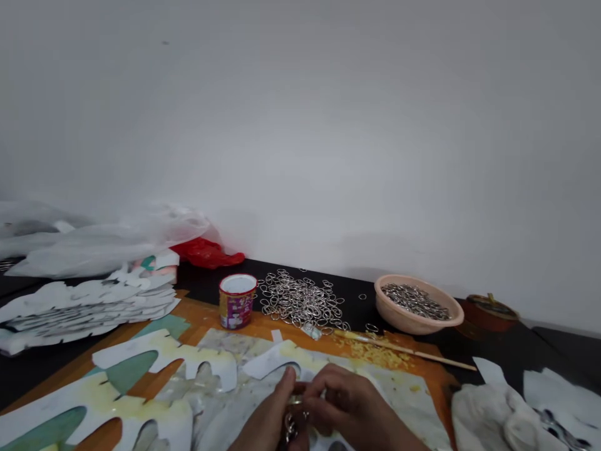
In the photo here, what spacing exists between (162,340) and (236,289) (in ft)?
0.576

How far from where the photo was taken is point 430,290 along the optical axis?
1.735 feet

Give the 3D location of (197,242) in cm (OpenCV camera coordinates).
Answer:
(-31.4, 7.0, 59.7)

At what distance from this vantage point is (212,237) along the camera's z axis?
26.97 inches

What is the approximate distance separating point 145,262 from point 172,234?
0.384ft

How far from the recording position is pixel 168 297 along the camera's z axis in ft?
1.508

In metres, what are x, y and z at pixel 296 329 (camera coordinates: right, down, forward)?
(-0.009, 0.299, 0.429)

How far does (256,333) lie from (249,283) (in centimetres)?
13.8

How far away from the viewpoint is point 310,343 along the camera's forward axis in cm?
39.7

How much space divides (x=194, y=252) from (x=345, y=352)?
1.619 feet

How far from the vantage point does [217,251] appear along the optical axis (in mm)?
625

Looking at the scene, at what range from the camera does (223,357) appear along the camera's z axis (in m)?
0.345

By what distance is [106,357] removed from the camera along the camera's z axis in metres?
0.318

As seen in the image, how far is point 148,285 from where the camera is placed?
454 millimetres

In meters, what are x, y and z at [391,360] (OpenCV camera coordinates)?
(0.172, 0.343, 0.384)

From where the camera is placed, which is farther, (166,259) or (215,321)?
(166,259)

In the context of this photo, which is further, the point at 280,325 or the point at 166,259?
the point at 166,259

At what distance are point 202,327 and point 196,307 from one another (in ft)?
0.232

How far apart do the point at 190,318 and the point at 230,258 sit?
247 millimetres

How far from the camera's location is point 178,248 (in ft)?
1.850
